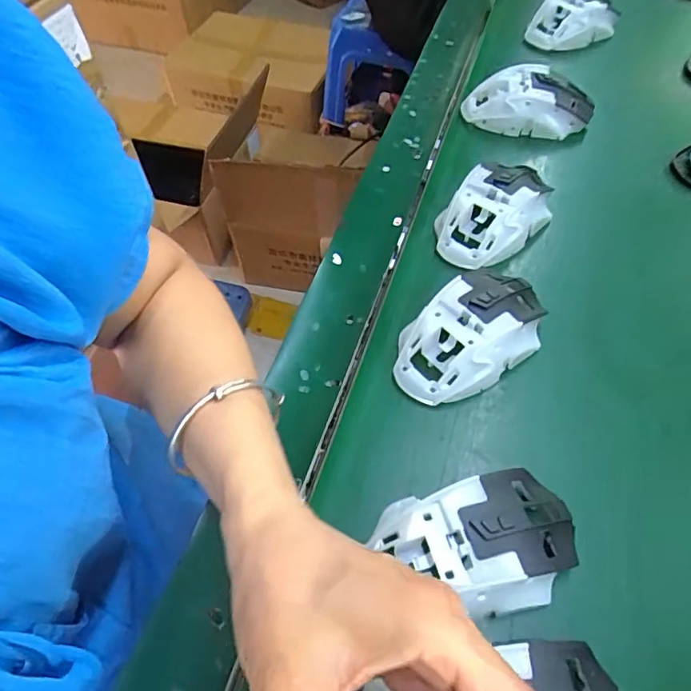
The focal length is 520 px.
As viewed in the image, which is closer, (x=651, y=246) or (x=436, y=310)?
(x=436, y=310)

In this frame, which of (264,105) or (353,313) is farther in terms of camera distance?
(264,105)

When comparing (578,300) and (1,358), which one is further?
(578,300)

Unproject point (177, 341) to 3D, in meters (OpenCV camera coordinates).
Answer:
(-0.094, -0.002, 0.292)

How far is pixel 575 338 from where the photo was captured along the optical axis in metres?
0.365

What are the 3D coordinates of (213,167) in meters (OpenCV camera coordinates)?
(-0.258, -0.349, 1.021)

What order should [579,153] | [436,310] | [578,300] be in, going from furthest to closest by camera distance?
[579,153]
[578,300]
[436,310]

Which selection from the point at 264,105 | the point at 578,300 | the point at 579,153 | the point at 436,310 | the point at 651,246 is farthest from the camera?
the point at 264,105

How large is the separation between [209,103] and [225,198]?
535 millimetres

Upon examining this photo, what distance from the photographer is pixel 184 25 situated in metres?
1.633

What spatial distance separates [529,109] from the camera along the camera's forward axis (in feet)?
1.504

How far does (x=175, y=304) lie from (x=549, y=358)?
0.245 metres

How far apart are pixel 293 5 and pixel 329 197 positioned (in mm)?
1383

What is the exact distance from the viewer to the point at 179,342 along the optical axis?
0.291 metres

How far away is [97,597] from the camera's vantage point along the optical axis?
315 millimetres

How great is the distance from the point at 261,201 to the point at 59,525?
0.932 m

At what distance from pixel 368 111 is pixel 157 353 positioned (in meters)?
1.220

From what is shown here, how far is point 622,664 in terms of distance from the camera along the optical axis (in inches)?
9.85

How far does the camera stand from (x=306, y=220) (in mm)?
1077

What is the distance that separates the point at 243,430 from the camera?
0.242m

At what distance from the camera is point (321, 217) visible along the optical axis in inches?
41.52

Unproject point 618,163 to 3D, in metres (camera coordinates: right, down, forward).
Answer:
(0.245, -0.163, 0.468)

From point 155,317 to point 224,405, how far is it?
0.081 meters
